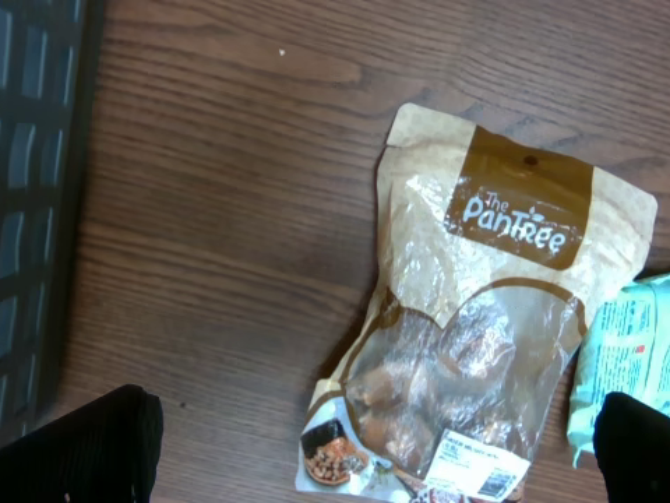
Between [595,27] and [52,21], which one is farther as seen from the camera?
[595,27]

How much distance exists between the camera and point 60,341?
10.66 inches

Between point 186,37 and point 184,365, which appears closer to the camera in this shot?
point 186,37

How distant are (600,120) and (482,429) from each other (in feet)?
0.615

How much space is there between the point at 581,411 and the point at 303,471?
167 mm

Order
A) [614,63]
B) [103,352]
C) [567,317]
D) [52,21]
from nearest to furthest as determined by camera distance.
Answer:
1. [52,21]
2. [567,317]
3. [614,63]
4. [103,352]

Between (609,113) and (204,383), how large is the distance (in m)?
0.287

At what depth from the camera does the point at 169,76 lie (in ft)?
0.834

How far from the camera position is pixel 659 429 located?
72 mm

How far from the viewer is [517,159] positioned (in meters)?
0.234

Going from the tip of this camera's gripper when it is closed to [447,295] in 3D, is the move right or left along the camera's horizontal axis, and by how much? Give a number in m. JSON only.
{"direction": "right", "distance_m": 0.052}

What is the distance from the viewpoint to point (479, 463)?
241mm

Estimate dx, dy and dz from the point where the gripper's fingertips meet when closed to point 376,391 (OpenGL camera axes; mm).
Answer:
(16, -42, -151)

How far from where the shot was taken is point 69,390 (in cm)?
28.4

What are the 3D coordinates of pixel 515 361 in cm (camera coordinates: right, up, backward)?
(9.6, -5.9, -23.4)

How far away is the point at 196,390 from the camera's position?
28.1 cm

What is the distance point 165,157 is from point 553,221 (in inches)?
8.35

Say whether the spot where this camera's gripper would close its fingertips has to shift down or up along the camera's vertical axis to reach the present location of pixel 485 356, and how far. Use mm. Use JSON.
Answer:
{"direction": "down", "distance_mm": 22}

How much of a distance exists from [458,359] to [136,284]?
188 mm

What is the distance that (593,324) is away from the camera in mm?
245

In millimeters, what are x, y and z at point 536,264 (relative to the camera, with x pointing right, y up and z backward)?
(104, -7, -225)

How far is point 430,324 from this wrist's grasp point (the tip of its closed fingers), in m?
0.148

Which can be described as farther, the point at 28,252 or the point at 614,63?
the point at 614,63

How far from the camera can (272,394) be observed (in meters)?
0.280

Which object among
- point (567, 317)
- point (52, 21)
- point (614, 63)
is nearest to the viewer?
point (52, 21)

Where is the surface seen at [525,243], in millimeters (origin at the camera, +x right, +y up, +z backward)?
(98, 4, -225)

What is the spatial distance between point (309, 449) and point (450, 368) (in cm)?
9.1
